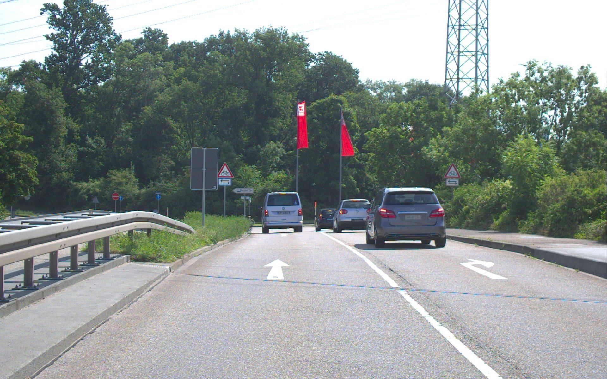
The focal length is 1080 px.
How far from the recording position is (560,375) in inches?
344

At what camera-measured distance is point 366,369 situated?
8.91 m

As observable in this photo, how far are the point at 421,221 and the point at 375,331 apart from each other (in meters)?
14.8

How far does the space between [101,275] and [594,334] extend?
7.27 metres

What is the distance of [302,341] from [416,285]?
6170mm

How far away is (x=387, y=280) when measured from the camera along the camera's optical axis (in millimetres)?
17149

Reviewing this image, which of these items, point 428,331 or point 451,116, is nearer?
point 428,331

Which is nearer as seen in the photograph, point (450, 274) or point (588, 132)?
point (450, 274)

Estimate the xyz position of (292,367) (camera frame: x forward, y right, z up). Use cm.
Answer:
(896, -7, -150)

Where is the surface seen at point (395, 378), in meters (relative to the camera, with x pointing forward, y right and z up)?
(8.53, 0.74, -1.51)

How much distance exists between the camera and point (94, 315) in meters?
11.3

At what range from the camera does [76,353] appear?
31.2 ft

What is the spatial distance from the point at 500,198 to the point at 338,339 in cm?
3290

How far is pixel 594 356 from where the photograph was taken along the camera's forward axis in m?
9.64

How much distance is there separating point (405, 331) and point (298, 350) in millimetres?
1791

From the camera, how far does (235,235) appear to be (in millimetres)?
33304

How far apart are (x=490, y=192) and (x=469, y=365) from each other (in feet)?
134

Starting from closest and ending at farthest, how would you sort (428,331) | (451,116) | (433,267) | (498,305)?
(428,331) → (498,305) → (433,267) → (451,116)

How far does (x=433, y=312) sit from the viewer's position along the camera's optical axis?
13.0 metres

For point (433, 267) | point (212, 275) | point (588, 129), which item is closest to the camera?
point (212, 275)

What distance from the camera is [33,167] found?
72.4m

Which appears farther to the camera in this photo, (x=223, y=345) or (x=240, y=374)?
(x=223, y=345)

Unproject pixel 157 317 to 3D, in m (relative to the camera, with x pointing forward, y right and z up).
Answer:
(12.28, -1.63, -1.49)
